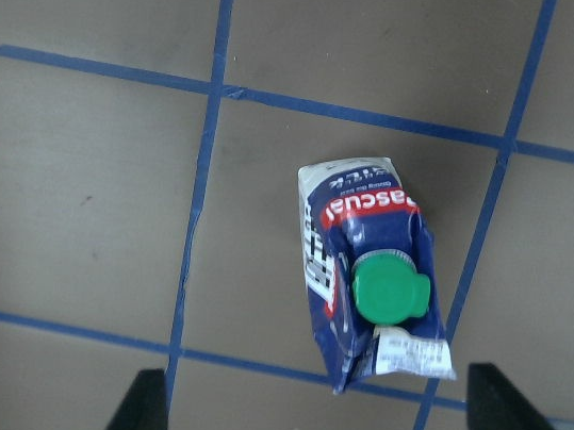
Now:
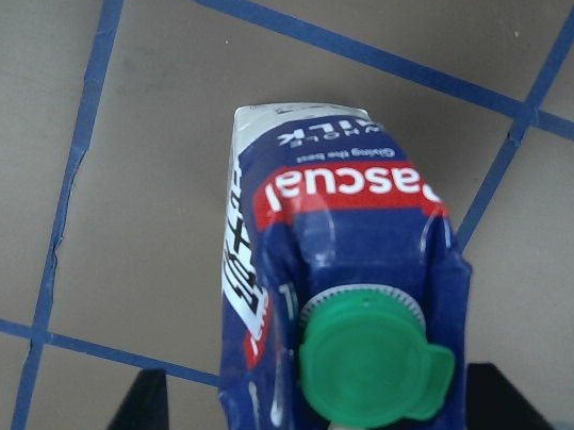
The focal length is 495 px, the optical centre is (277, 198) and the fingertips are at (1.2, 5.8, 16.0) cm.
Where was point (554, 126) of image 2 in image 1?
[530, 150]
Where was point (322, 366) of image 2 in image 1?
[364, 291]
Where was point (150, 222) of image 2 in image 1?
[247, 257]
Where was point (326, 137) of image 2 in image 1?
[355, 180]
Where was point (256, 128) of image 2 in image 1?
[315, 180]
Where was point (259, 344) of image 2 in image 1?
[332, 303]
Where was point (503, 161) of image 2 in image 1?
[497, 180]
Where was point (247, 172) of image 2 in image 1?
[314, 205]
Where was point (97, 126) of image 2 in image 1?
[207, 193]
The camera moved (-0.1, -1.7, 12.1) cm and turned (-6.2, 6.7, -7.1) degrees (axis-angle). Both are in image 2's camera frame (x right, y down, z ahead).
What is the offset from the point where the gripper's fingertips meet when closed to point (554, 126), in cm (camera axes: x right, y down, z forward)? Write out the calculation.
Match in image 1: (530, 150)
Lens distortion: small
Without the rotation = (530, 150) rotated by (6.2, -6.7, 7.1) degrees = (471, 126)
Disparity in x = 471 - 554 = -83 px
Pixels from centre = 471 - 277 = 194 px
Depth = (focal length · move right - pixels from centre · move ahead) / disparity = (495 · (-0.1) - 194 · 12.1) / (-83) = (-49.5 - 2347.4) / (-83) = -2396.9 / (-83) = 28.9 cm
Right of the camera = (x - centre x) · depth / focal length = (554 - 277) · 28.9 / 495 = 16.2 cm
Down from the camera = (y - centre y) · depth / focal length = (126 - 198) · 28.9 / 495 = -4.2 cm
From the fingertips = (right, down, depth) - fingertips = (16.2, -4.2, 28.9) - (1.2, 5.8, 16.0) = (15.0, -10.0, 12.9) cm
Between the fingers? no
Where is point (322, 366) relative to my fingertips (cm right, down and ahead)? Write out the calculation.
Match in image 1: (364, 291)
Lens distortion: small
Without the rotation = (364, 291) rotated by (6.2, -6.7, 7.1) degrees = (296, 242)
Disparity in y = 242 - 366 = -124 px
Pixels from centre = 242 - 198 = 44 px
Depth = (focal length · move down - pixels from centre · move ahead) / disparity = (495 · (-1.7) - 44 · 12.1) / (-124) = (-841.5 - 532.4) / (-124) = -1373.9 / (-124) = 11.1 cm
Right of the camera = (x - centre x) · depth / focal length = (322 - 277) · 11.1 / 495 = 1.0 cm
Down from the camera = (y - centre y) · depth / focal length = (366 - 198) · 11.1 / 495 = 3.8 cm
From the fingertips = (right, down, depth) - fingertips = (1.0, 3.8, 11.1) - (1.2, 5.8, 16.0) = (-0.2, -2.0, -4.9) cm
Between the fingers? no
